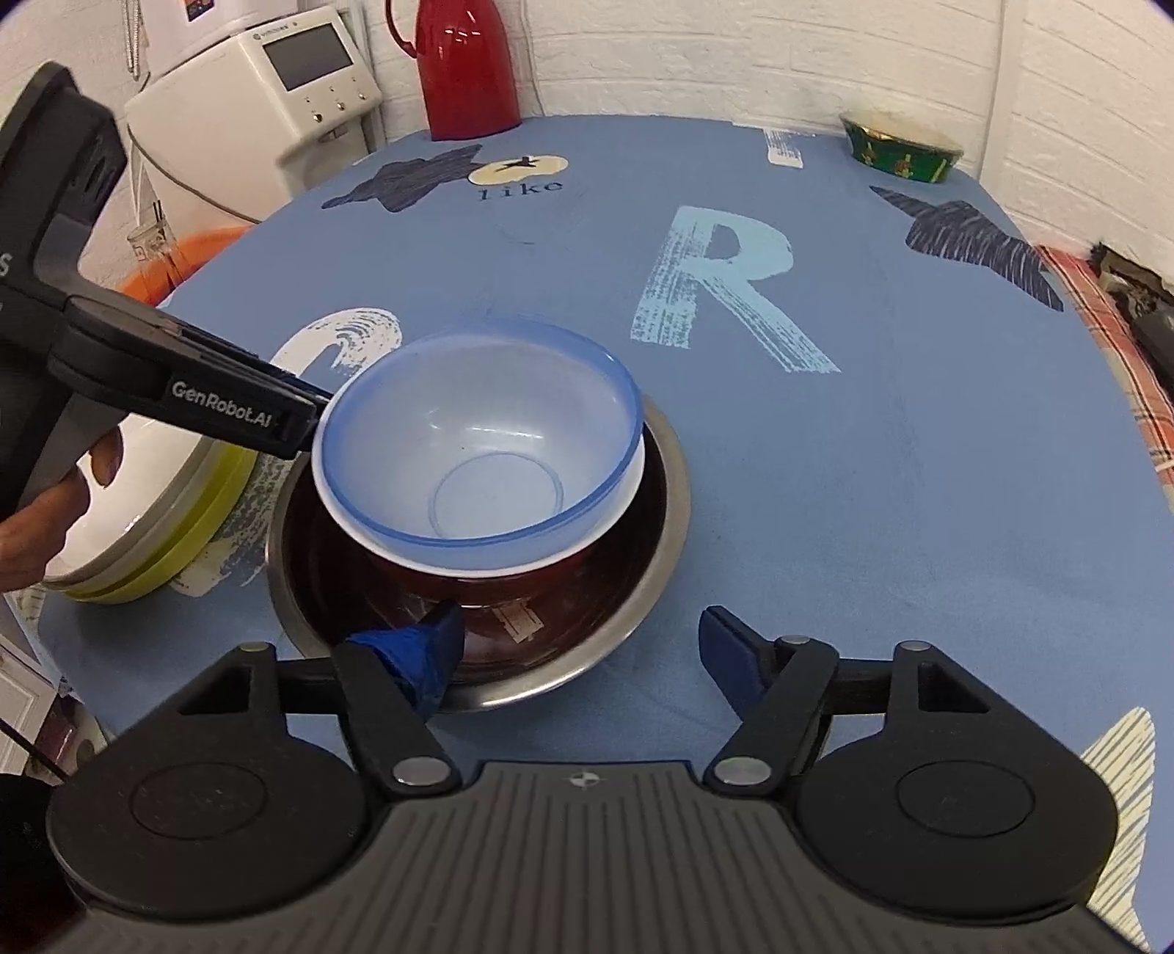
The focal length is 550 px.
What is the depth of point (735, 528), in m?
0.212
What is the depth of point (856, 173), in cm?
48.8
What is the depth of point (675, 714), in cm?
16.7
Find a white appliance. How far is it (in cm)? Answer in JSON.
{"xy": [258, 117], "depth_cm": 56.5}
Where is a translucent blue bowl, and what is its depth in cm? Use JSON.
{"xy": [483, 448], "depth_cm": 18.3}
